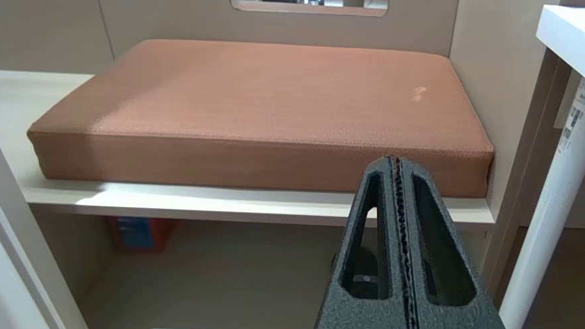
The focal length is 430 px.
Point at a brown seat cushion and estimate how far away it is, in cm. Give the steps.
Location: (235, 114)
Edge pixels: (54, 106), (480, 125)
Size in pixels = √((480 − 54)² + (125 − 106)²) = 426 px
True size ≈ 64.1 cm
Distance from the camera = focal length × true size / size in pixels = 430 × 64.1 / 426 = 64.7 cm
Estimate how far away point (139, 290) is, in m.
0.896
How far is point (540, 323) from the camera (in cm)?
96.0
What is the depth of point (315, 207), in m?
0.621
